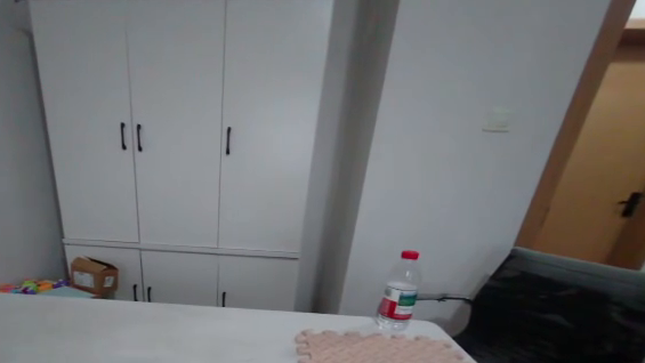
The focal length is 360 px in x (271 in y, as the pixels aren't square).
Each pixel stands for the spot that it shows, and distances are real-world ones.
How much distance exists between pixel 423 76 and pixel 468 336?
123.5 centimetres

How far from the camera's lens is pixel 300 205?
153.8cm

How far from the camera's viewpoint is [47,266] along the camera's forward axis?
149.0 cm

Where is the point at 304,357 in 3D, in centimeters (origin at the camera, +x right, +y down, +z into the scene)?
(-2.0, 40.1, 55.4)

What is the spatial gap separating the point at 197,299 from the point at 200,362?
3.833ft

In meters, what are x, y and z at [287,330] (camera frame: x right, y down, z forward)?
(-0.061, 0.400, 0.675)

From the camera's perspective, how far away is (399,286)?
75.9cm

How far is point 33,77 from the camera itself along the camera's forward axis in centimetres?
143.7

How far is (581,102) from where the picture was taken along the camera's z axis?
1487mm

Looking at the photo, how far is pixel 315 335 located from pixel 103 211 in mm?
1322

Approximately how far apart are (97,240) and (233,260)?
0.68 m

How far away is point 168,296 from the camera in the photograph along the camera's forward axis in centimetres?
152.8

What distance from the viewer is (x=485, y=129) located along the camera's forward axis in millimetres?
1497

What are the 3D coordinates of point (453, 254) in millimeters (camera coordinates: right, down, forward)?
(502, 372, 1454)

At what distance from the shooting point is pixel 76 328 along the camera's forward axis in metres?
0.55

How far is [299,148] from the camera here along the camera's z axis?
1.52 meters

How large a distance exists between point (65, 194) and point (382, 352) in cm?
159.6

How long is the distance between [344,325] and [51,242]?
5.134 feet
